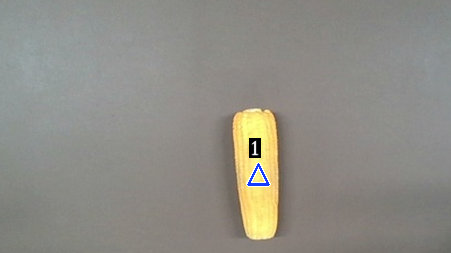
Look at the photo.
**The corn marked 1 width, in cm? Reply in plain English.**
It measures about 5.3 cm.

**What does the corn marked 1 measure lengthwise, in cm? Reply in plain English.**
I'd say 15.6 cm.

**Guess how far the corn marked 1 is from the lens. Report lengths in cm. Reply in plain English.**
It's about 50.5 cm away.

